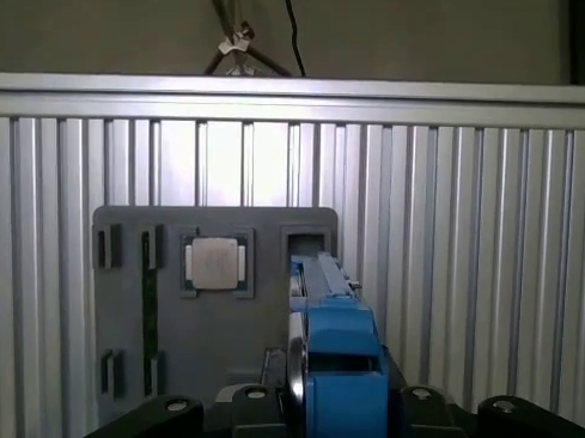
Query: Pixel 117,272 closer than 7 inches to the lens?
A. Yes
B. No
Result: B. No
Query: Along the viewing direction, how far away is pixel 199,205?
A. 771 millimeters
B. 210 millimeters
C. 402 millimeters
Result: C. 402 millimeters
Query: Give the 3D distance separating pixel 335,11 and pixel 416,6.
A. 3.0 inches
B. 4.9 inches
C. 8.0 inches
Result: C. 8.0 inches
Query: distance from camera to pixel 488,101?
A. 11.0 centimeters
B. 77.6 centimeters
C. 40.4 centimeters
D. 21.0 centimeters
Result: C. 40.4 centimeters
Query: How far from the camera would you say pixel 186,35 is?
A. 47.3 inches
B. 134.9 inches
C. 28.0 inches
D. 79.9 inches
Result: A. 47.3 inches
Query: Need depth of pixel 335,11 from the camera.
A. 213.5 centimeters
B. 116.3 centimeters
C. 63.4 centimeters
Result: B. 116.3 centimeters
